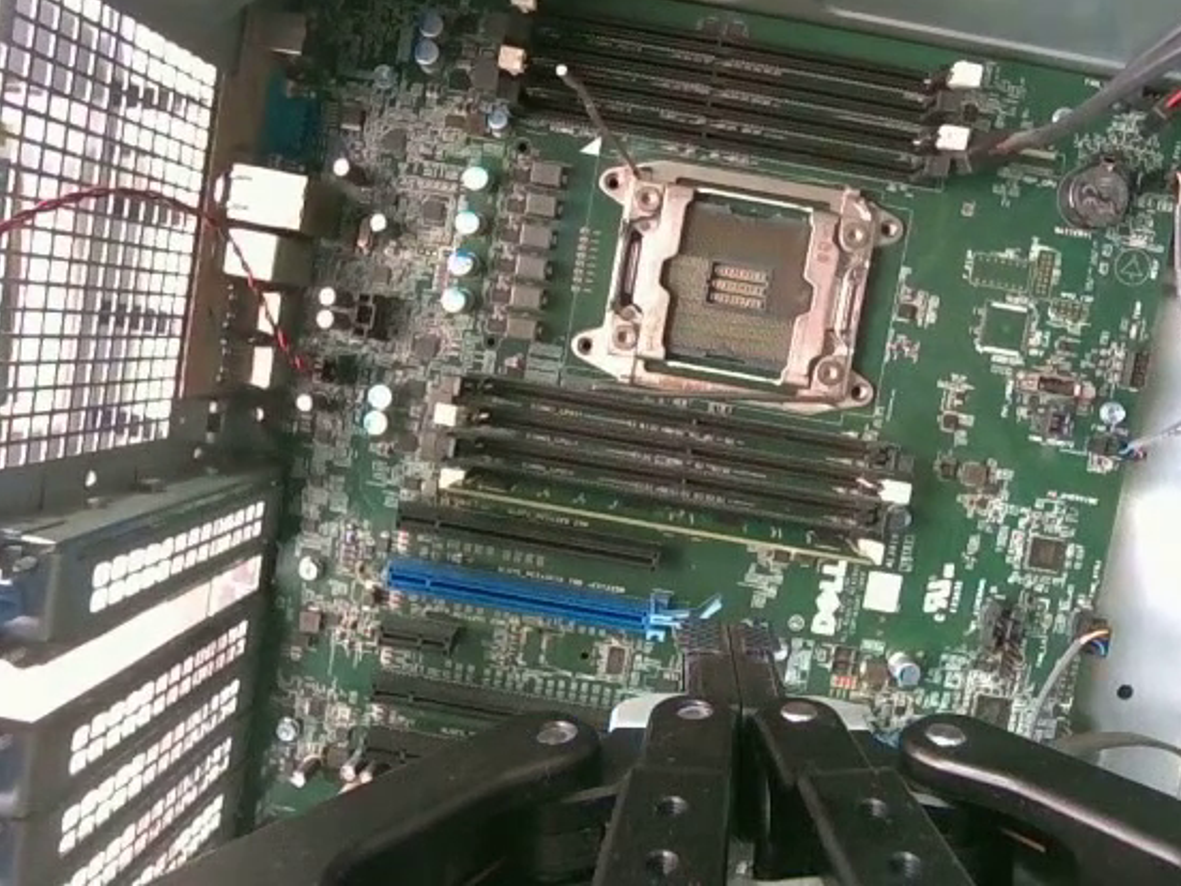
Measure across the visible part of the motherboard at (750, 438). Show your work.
Physical size: about 28.8 cm
Endpoints: (293, 382), (1119, 484)
Size in the image = sqrt((1119 - 293)^2 + (484 - 382)^2) = 832 px
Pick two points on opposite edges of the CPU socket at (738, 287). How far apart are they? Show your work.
Physical size: about 8.3 cm
Endpoints: (615, 269), (860, 306)
Size in the image = sqrt((860 - 615)^2 + (306 - 269)^2) = 248 px
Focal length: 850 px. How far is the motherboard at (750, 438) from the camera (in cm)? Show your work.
Distance from the camera = focal length * physical size / size in the image = 850 * 28.8 / 832 = 29.4 cm
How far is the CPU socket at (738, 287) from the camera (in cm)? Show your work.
Distance from the camera = focal length * physical size / size in the image = 850 * 8.3 / 248 = 28.4 cm
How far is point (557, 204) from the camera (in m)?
0.282
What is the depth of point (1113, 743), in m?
0.299
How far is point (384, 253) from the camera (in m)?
0.288
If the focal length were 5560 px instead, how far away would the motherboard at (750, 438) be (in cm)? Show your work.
Distance from the camera = focal length * physical size / size in the image = 5560 * 28.8 / 832 = 192.5 cm
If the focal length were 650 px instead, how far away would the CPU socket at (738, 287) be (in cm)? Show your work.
Distance from the camera = focal length * physical size / size in the image = 650 * 8.3 / 248 = 21.8 cm
